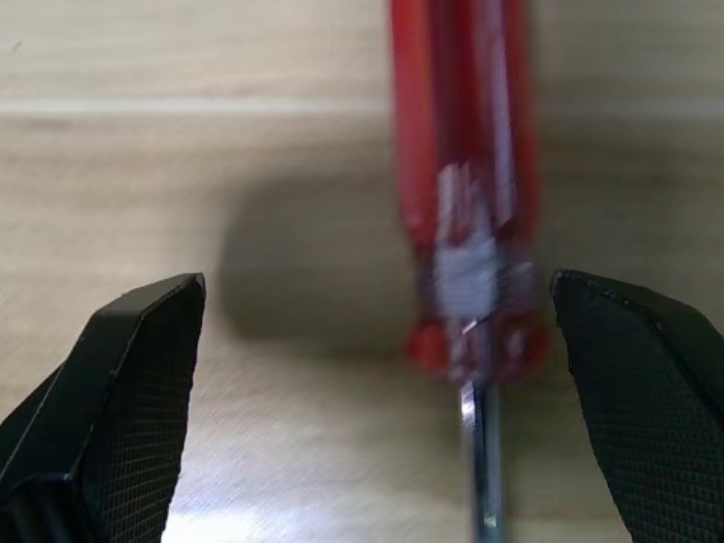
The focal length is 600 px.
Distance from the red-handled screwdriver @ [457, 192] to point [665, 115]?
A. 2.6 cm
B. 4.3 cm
B
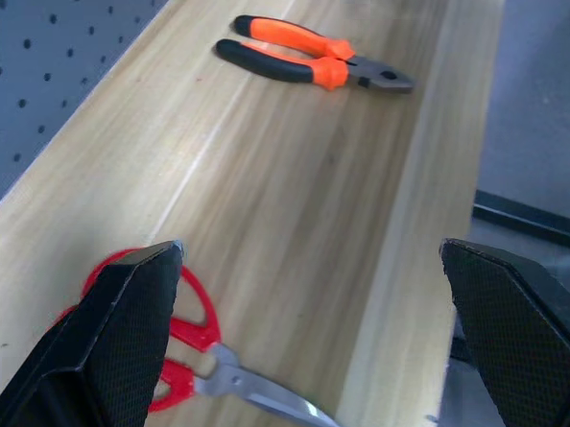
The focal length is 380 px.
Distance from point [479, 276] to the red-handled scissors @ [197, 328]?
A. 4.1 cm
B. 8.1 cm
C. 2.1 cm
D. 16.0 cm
D
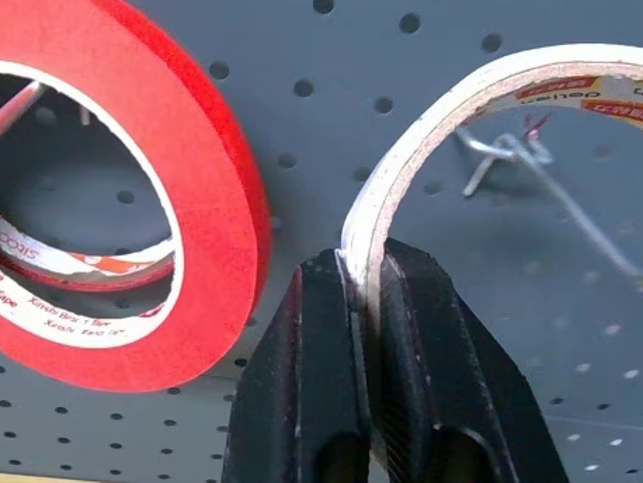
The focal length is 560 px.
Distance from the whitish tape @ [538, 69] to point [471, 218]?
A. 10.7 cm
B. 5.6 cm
A
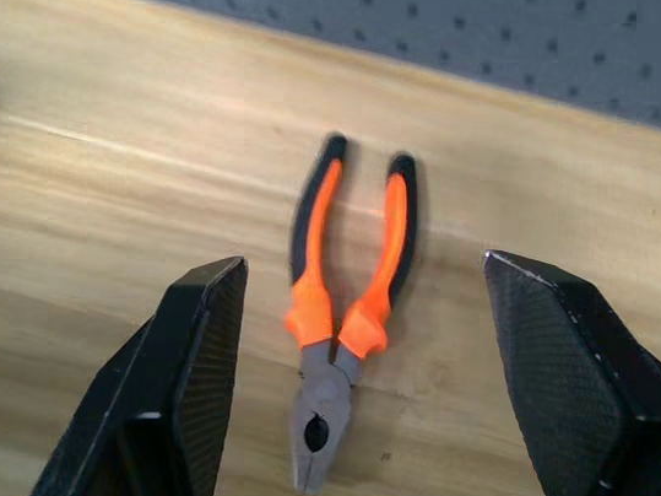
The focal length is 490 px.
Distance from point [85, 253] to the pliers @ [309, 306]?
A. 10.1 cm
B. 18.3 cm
A
